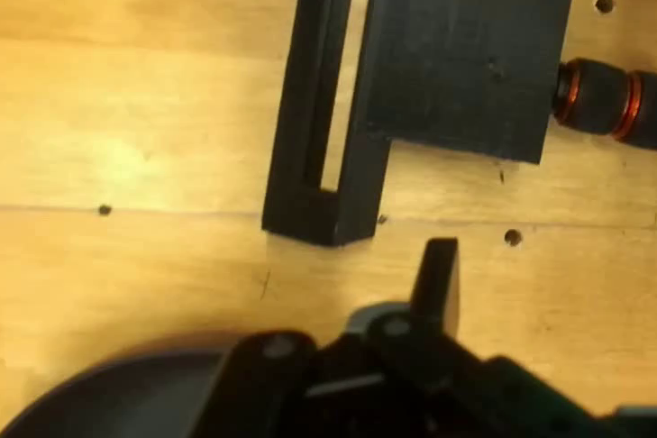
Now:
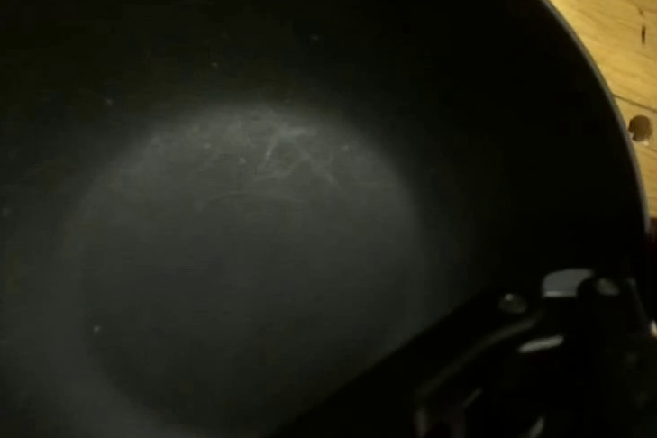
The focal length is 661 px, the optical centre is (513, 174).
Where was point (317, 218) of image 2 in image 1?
hidden
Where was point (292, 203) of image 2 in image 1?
hidden
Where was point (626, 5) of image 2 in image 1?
[485, 163]
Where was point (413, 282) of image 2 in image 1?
hidden
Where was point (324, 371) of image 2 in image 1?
hidden
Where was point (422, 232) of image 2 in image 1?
hidden
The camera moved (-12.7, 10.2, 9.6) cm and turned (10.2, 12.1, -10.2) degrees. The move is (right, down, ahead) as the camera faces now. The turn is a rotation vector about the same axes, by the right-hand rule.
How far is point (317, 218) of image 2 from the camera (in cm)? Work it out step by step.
Same point in image 1: hidden, so can't triangulate
Depth by eye ≈ 17.8 cm
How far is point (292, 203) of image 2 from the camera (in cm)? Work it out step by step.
Same point in image 1: hidden, so can't triangulate
Depth by eye ≈ 17.6 cm
